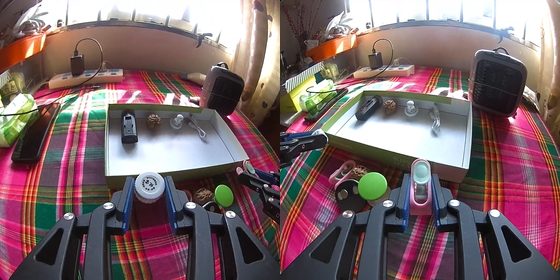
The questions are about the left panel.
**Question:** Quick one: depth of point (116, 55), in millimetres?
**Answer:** 464mm

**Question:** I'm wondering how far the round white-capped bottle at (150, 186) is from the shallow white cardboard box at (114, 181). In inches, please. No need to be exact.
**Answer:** 2in

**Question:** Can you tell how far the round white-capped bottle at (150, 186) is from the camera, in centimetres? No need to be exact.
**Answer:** 11cm

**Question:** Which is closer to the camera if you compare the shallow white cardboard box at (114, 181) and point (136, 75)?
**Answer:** the shallow white cardboard box at (114, 181)

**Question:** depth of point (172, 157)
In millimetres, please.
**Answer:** 208mm

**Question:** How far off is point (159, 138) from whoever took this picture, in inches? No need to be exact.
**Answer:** 9in

